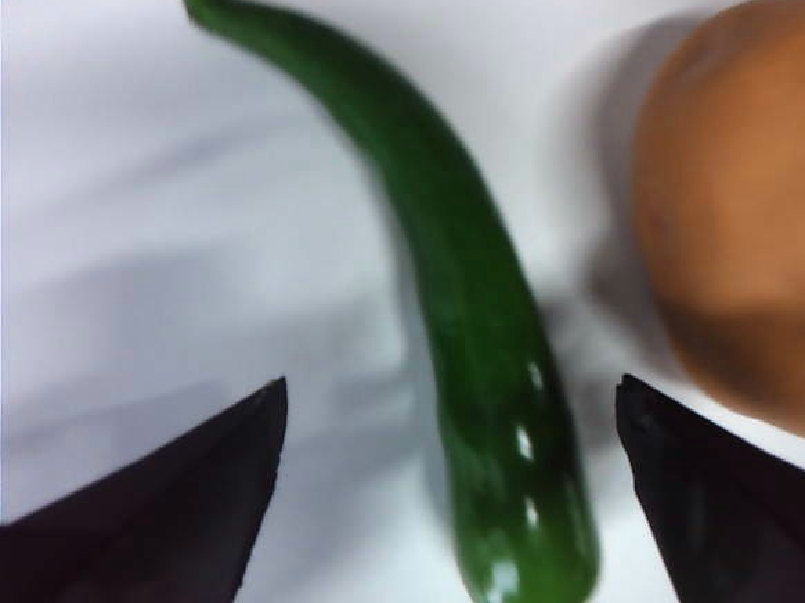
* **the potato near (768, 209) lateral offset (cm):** 5.6 right
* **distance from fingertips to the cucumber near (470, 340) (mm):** 14
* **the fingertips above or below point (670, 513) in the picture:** above
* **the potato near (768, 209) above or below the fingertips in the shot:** above
